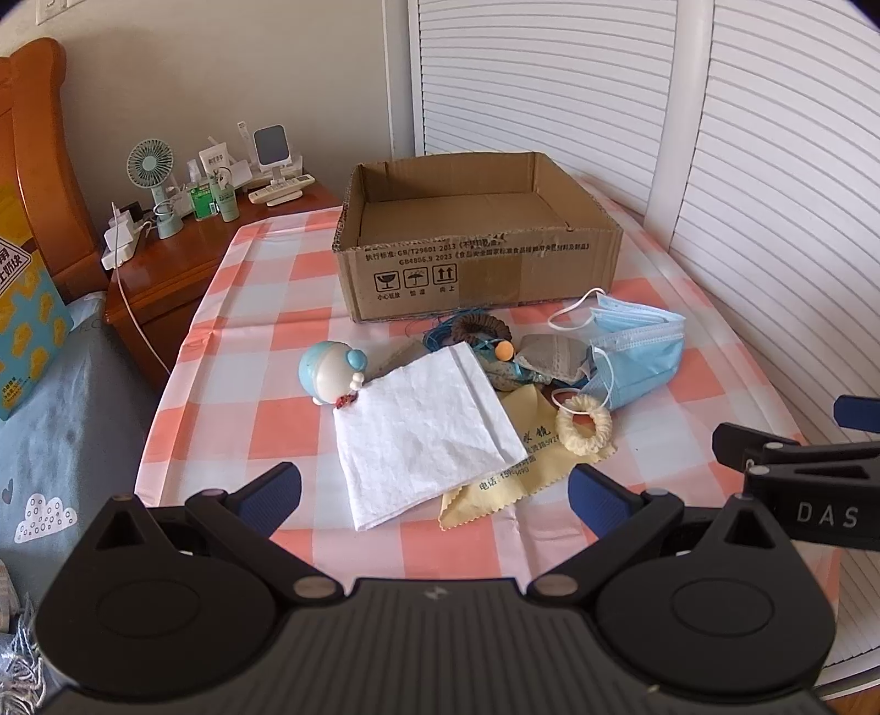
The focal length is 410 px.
- Which one is more distant from the lens: the grey cloth at pixel x=87, y=428 or the soft white cloth at pixel x=423, y=430?
- the grey cloth
- Which one is more distant from the lens: the blue-and-white round toy or the small green desk fan?
- the small green desk fan
- The soft white cloth at pixel x=423, y=430 width in cm?
- ~11.0 centimetres
